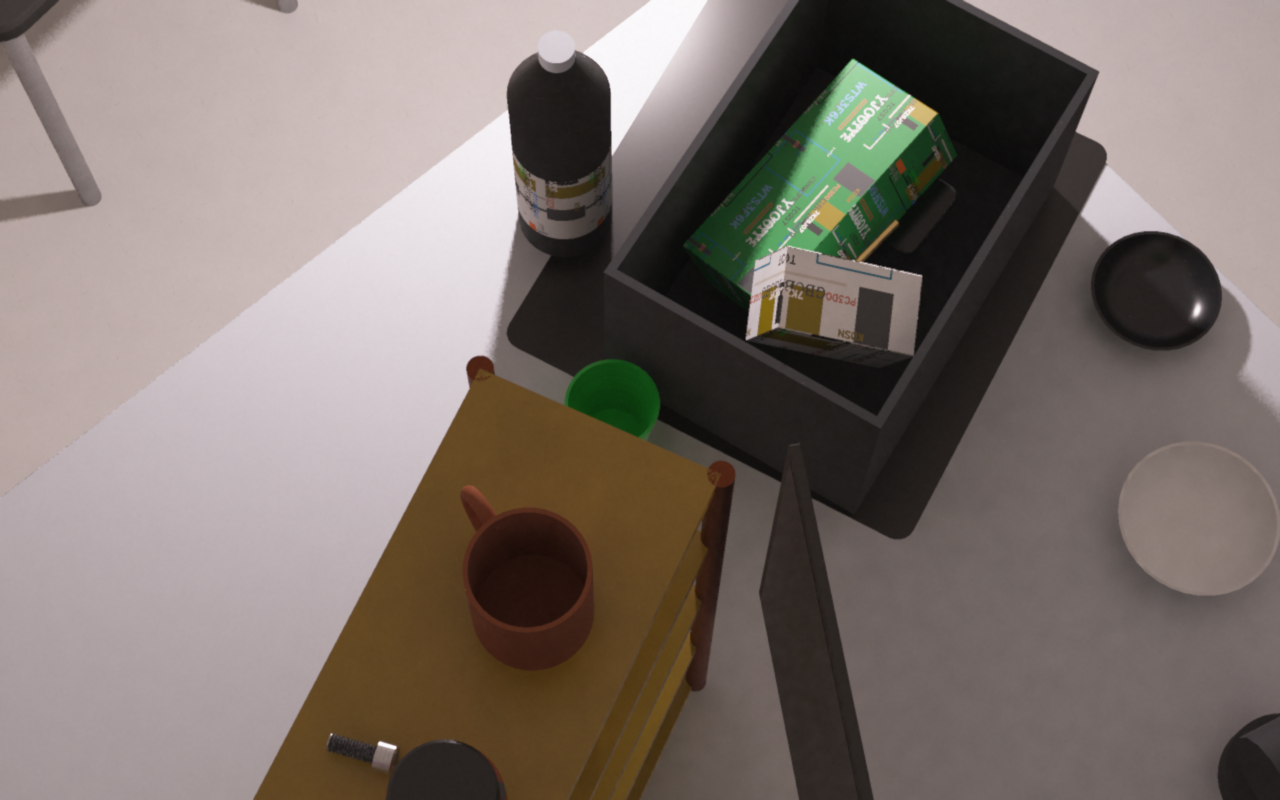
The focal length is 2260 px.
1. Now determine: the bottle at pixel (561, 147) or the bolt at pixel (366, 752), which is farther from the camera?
the bottle
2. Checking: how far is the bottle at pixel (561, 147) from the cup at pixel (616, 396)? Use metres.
0.25 metres
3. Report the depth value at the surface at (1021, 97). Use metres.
2.01 metres
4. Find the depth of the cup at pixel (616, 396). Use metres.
2.02 metres
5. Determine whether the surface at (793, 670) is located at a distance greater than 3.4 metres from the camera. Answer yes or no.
no
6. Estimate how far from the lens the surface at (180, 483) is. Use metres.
2.02 metres
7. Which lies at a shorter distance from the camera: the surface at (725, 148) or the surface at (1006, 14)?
the surface at (725, 148)
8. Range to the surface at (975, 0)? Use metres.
3.10 metres
